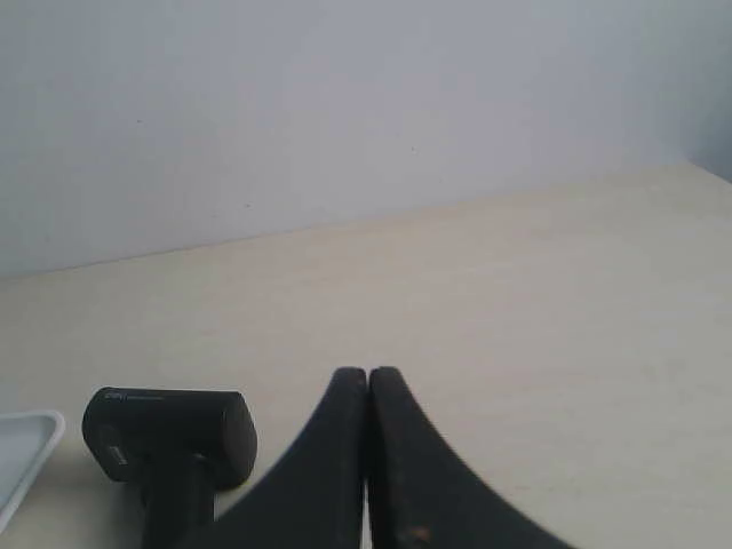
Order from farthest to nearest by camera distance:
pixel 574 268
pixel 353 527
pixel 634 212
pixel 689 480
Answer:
pixel 634 212 → pixel 574 268 → pixel 689 480 → pixel 353 527

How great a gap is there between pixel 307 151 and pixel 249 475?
39.5 centimetres

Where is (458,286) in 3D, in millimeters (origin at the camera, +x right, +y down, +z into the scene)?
(90, 32, 538)

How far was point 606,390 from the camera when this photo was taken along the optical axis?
0.39 meters

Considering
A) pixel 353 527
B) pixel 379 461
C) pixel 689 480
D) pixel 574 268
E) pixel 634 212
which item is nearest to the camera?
pixel 353 527

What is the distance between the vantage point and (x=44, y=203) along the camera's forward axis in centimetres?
66.4

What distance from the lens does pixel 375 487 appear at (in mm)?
97

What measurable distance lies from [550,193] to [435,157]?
0.15 metres

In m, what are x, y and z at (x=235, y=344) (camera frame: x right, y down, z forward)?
(-0.116, 0.082, 0.505)

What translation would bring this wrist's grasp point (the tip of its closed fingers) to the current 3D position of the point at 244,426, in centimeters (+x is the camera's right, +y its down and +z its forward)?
(-7.8, 7.6, 24.1)

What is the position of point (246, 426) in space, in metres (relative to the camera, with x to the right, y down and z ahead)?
(-0.076, 0.111, 0.364)

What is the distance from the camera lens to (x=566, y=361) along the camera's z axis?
0.42m

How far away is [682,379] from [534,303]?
13.2cm

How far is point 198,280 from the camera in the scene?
0.62m

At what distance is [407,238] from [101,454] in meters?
0.39

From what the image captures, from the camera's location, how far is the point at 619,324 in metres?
0.45

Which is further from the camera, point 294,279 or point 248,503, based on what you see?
point 294,279

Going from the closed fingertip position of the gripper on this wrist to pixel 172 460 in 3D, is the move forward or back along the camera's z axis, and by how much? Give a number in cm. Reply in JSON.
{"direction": "forward", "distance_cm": 21.6}

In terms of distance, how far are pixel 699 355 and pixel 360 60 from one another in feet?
1.40

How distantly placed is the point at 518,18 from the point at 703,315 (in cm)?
35.6

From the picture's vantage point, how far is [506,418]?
38.2 centimetres

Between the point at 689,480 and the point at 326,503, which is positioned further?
the point at 689,480

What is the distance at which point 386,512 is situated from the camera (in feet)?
0.26

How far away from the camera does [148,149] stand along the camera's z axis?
645 mm

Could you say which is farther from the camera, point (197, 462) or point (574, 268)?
point (574, 268)

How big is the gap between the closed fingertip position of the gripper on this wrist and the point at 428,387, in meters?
0.31

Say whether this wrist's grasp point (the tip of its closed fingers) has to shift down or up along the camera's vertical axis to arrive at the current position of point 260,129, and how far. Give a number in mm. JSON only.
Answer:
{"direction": "up", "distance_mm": 175}
